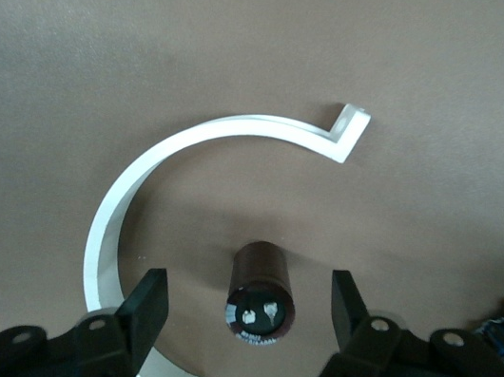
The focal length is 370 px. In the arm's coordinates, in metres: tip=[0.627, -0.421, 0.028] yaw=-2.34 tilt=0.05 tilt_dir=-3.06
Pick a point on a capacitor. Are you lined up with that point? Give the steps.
Capacitor: at (261, 298)
Spot straight below the gripper: (248, 298)
Error right in the image ~ 0.006 m
Error up in the image ~ 0.006 m
Image right, in the arm's axes = (cos(yaw), sin(yaw)) = (cos(-2.34), sin(-2.34)) = (-0.696, -0.718)
Image up, in the arm's axes = (-sin(yaw), cos(yaw)) = (0.718, -0.696)
Move = error right * image right + error up * image up = 0.006 * (-0.696, -0.718) + 0.006 * (0.718, -0.696) = (0.000, -0.008) m
New position = tip + move = (0.627, -0.421) + (0.000, -0.008) = (0.627, -0.429) m
Distance to move = sqrt(0.000**2 + (-0.008)**2) = 0.008 m
Lined up (within 0.02 m)? 0.008 < 0.02, so yes
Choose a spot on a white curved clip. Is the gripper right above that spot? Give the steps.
White curved clip: at (134, 176)
Spot straight below the gripper: (248, 298)
Error right in the image ~ -0.049 m
Error up in the image ~ 0.055 m
Image right, in the arm's axes = (cos(yaw), sin(yaw)) = (cos(-2.34), sin(-2.34)) = (-0.696, -0.718)
Image up, in the arm's axes = (-sin(yaw), cos(yaw)) = (0.718, -0.696)
Move = error right * image right + error up * image up = -0.049 * (-0.696, -0.718) + 0.055 * (0.718, -0.696) = (0.074, -0.003) m
New position = tip + move = (0.627, -0.421) + (0.074, -0.003) = (0.701, -0.424) m
Distance to move = sqrt(0.074**2 + (-0.003)**2) = 0.074 m
Lined up (within 0.02 m)? 0.074 >= 0.02, so no
